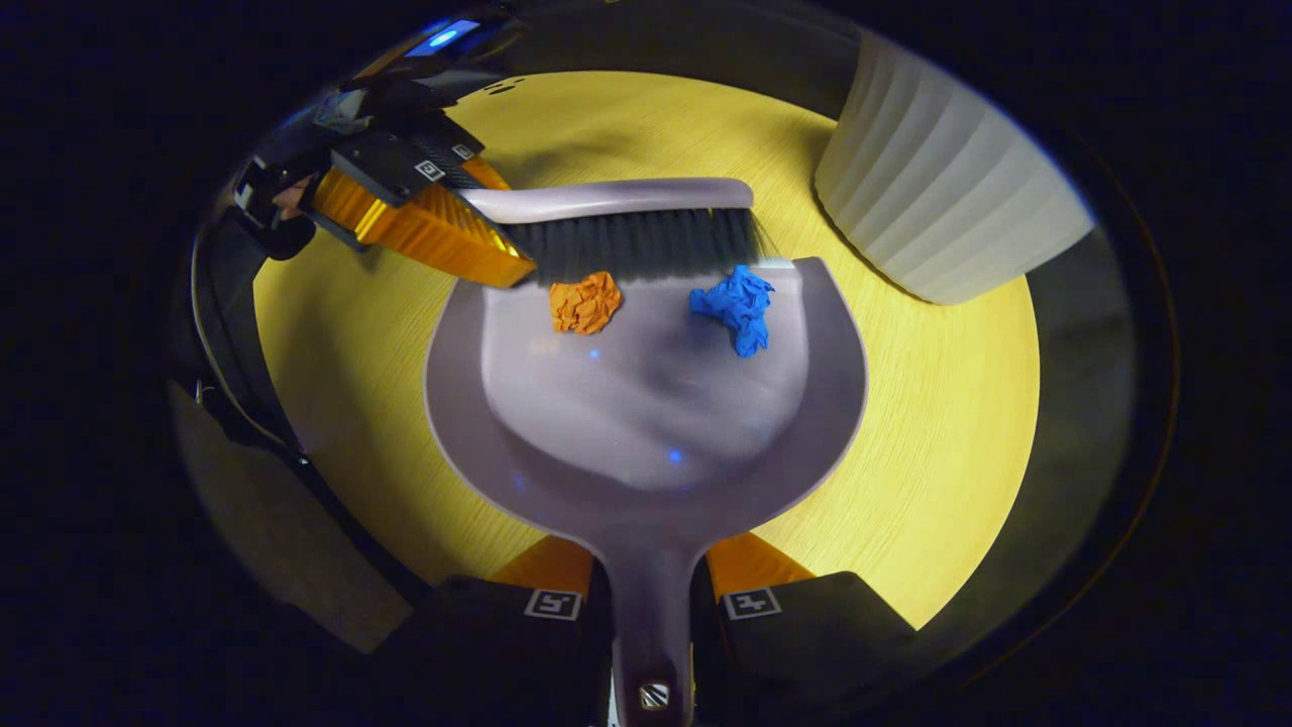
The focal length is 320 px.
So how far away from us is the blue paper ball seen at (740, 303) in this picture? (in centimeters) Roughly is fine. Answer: 17 cm
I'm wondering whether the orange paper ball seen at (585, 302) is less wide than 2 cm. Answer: no
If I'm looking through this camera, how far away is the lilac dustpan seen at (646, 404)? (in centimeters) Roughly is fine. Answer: 17 cm
